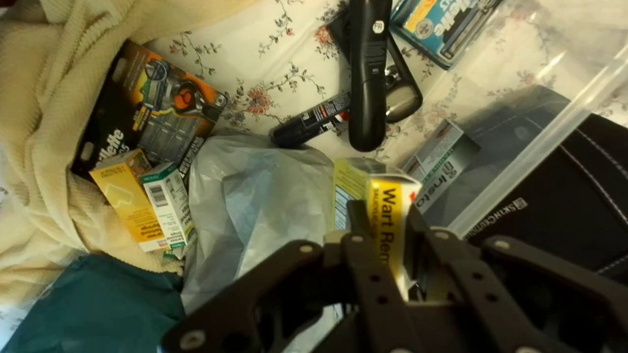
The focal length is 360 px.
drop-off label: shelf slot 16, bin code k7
**The spot at <374, 187> vs the grey plastic bag located at <260, 205>, which is nearer the lens?**
The spot at <374, 187> and the grey plastic bag located at <260, 205> differ in depth, and the closer of them is the spot at <374, 187>.

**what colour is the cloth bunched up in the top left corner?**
cream or pale yellow

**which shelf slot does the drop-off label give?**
slot 16

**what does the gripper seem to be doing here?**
it seems to be picking up or moving a small box among a pile of toiletries.

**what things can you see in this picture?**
there's a gillette razor pack, several small boxes, a plastic bag, a black-handled item, a dark tube, a black case, a clear plastic bin, a cream cloth and some teal fabric on a floral sheet.

